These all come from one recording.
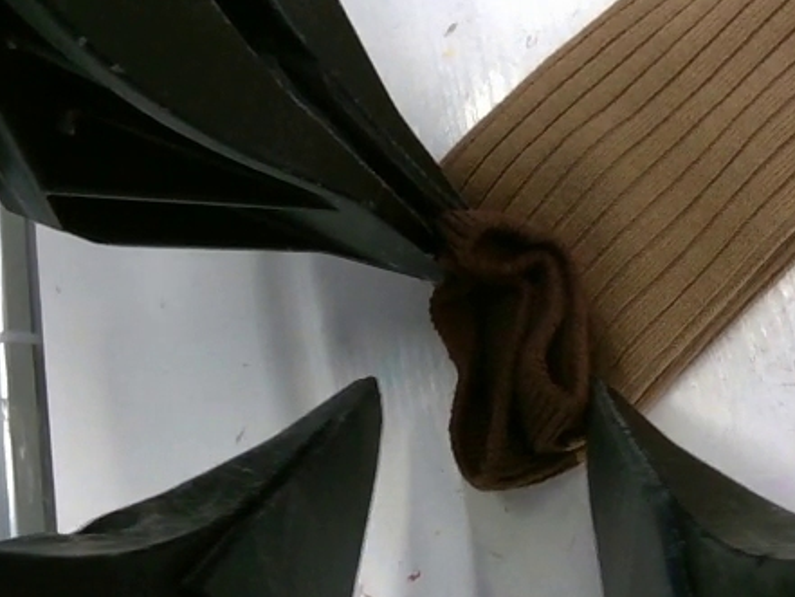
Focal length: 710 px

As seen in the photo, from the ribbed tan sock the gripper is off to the left.
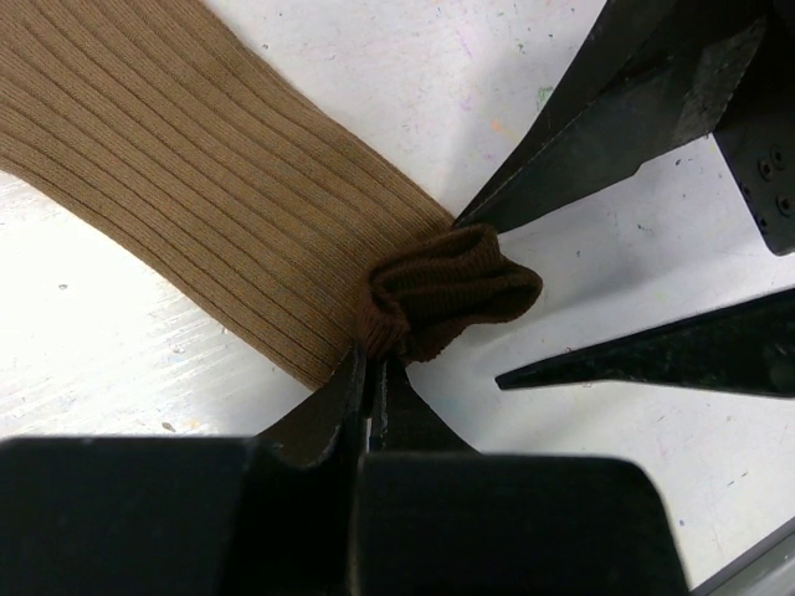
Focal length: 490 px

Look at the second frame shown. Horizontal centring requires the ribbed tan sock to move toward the right.
